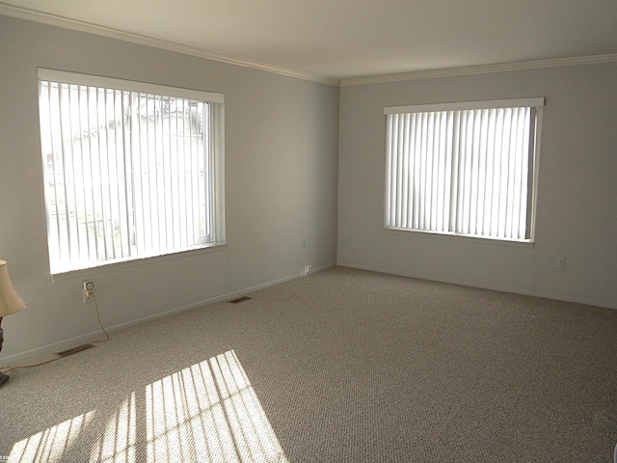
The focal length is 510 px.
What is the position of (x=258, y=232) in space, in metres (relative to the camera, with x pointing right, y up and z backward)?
(-0.55, -0.02, -5.72)

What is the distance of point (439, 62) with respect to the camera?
209 inches

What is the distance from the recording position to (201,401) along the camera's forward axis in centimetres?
311

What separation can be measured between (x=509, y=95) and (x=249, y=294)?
350cm

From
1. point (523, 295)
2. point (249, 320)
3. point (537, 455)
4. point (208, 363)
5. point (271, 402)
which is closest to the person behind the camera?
point (537, 455)

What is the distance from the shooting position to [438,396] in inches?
126

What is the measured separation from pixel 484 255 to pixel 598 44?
238 cm

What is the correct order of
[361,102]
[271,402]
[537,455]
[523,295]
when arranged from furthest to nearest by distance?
1. [361,102]
2. [523,295]
3. [271,402]
4. [537,455]

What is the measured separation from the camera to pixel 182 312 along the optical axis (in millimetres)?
4902

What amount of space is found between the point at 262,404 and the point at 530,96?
4.21 metres

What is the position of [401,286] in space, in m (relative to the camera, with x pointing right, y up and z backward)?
(1.07, -0.64, -5.90)

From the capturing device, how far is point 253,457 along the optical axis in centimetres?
254

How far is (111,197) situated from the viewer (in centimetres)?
429

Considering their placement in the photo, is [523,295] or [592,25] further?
[523,295]

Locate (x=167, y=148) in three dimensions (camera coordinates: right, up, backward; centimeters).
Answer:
(-130, 77, -473)

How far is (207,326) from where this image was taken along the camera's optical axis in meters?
4.49

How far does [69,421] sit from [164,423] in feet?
1.77

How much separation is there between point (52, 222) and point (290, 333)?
6.77 feet

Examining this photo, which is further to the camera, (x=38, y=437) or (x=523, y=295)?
(x=523, y=295)

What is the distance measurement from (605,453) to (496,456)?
56 centimetres

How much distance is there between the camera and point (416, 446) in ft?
8.66

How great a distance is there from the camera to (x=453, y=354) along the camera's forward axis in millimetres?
3883

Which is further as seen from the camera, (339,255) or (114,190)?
(339,255)
